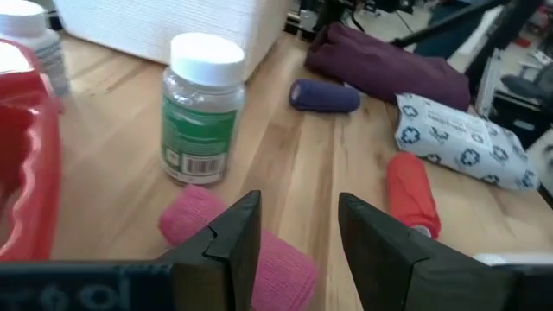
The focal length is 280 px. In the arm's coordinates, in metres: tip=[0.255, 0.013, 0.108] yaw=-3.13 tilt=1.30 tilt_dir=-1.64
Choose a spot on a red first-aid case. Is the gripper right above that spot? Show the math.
Red first-aid case: at (29, 103)
Spot straight below the gripper: below the image
Gap right in the image ≈ -0.164 m
Gap up in the image ≈ 0.085 m
Image right, in the arm's axes = (cos(yaw), sin(yaw)) = (cos(-3.13), sin(-3.13)) = (-1.000, -0.012)
Image up, in the arm's axes = (-sin(yaw), cos(yaw)) = (0.012, -1.000)
Move = gap right × image right + gap up × image up = -0.164 × (-1.000, -0.012) + 0.085 × (0.012, -1.000) = (0.165, -0.083) m
Target = tip + move = (0.255, 0.013) + (0.165, -0.083) = (0.420, -0.070) m
Length of the move = √(0.165² + (-0.083)²) = 0.185 m
Lined up (within 0.02 m)? 0.185 ≥ 0.02, so no
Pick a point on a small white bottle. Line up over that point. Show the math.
Small white bottle: at (23, 29)
Spot straight below the gripper: below the image
Gap right in the image ≈ -0.227 m
Gap up in the image ≈ 0.177 m
Image right, in the arm's axes = (cos(yaw), sin(yaw)) = (cos(-3.13), sin(-3.13)) = (-1.000, -0.012)
Image up, in the arm's axes = (-sin(yaw), cos(yaw)) = (0.012, -1.000)
Move = gap right × image right + gap up × image up = -0.227 × (-1.000, -0.012) + 0.177 × (0.012, -1.000) = (0.229, -0.174) m
Target = tip + move = (0.255, 0.013) + (0.229, -0.174) = (0.484, -0.161) m
Length of the move = √(0.229² + (-0.174)²) = 0.288 m
Lined up already (within 0.02 m)? 0.288 ≥ 0.02, so no
